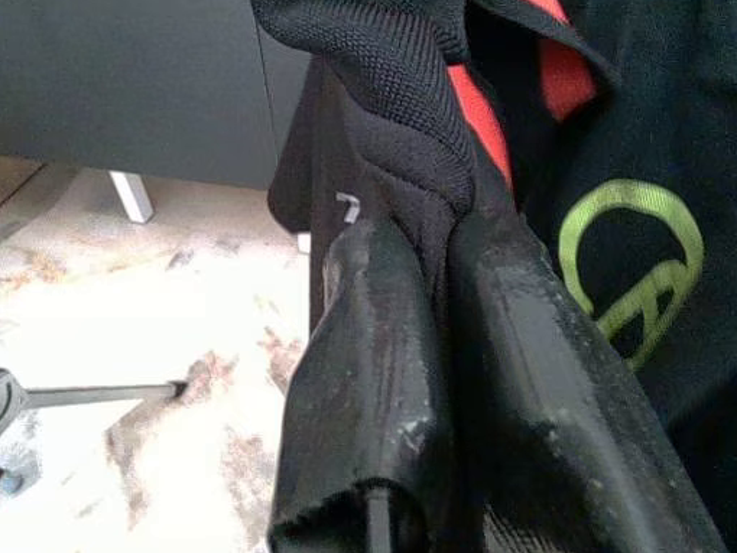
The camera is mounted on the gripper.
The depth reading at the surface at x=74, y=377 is 36 inches.
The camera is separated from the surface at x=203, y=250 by 43 inches.
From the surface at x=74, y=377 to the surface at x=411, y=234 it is 38 inches.
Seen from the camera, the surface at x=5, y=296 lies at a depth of 41 inches.
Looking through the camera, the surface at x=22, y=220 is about 47 inches away.
